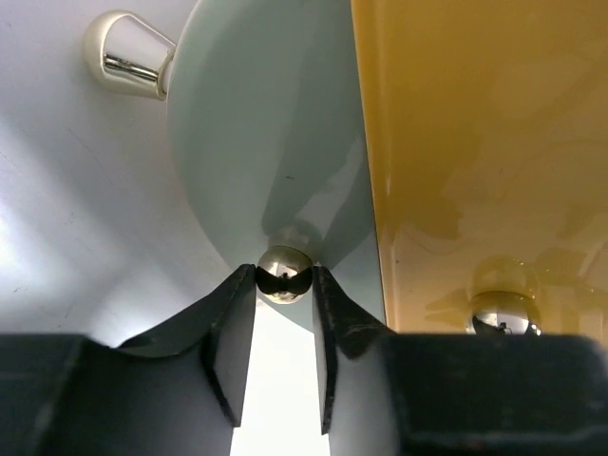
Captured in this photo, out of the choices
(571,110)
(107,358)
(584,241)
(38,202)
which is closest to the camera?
(107,358)

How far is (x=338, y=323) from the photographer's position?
0.285 ft

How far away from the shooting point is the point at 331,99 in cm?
9.1

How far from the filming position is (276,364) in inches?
11.87

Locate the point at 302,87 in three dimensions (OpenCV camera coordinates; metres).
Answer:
(0.001, -0.035, 0.091)

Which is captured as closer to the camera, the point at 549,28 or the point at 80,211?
the point at 549,28

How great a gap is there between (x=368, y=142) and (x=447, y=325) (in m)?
0.083

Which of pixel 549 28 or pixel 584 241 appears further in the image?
pixel 584 241

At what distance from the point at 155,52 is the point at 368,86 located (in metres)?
0.079

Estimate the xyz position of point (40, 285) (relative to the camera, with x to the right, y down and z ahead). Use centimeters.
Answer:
(-8.2, 1.7, 11.8)

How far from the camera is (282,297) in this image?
5.72 inches

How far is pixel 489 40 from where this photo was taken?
63mm

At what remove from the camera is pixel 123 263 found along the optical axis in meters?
0.147

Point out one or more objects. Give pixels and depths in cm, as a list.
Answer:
- yellow drawer [476,142]: 7.8 cm
- small shiny ball knob [283,271]: 13.9 cm

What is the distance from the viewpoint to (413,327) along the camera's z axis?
0.144 meters

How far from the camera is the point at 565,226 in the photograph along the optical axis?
9.1cm

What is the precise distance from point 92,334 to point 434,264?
12.4cm

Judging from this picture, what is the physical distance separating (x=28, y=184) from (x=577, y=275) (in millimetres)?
161
